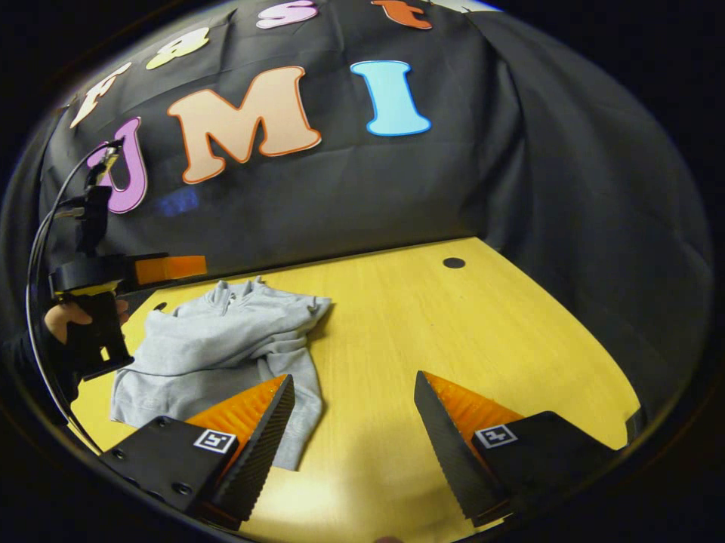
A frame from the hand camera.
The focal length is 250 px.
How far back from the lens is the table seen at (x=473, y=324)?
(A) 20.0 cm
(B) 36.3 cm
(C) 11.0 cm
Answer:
B
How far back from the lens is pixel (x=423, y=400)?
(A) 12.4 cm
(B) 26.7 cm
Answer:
A
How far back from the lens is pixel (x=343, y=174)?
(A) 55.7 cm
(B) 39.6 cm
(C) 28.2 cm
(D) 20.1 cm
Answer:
A
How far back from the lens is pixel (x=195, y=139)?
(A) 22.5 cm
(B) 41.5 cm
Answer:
B
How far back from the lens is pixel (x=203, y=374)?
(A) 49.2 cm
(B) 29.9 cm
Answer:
B
